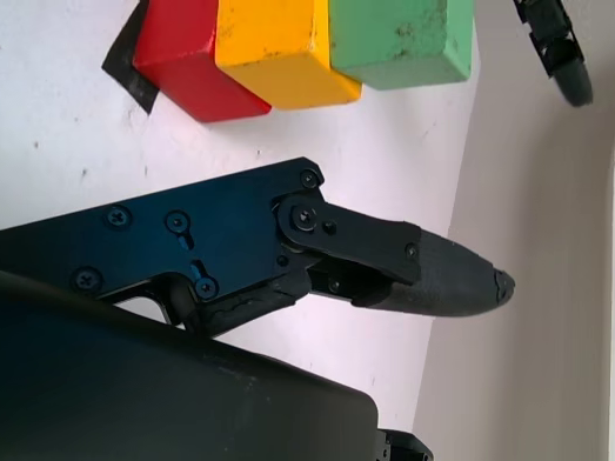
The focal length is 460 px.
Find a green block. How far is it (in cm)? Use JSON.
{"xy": [392, 44], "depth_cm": 17.8}
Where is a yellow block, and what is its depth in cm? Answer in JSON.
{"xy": [272, 41], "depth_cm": 18.2}
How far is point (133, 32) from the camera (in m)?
0.212
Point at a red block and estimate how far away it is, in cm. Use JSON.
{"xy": [175, 53], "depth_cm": 19.9}
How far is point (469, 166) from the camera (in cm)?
106.7
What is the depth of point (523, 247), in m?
0.970
